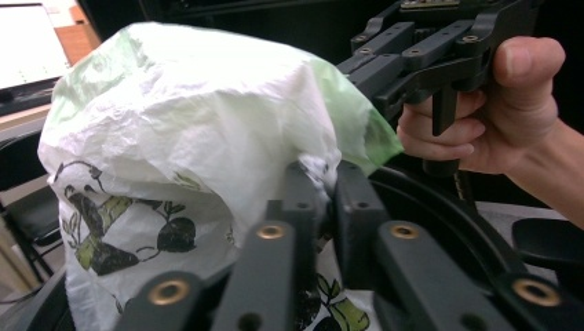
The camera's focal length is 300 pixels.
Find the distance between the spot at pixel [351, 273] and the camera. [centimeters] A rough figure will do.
8 cm.
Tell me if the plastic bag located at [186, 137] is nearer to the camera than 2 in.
No.
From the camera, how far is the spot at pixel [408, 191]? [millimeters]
219 mm.
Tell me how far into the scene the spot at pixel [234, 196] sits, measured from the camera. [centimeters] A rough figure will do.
9 cm.
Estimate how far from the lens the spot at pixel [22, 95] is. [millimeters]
1531 mm.
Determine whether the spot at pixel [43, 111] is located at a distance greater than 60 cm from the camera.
Yes.
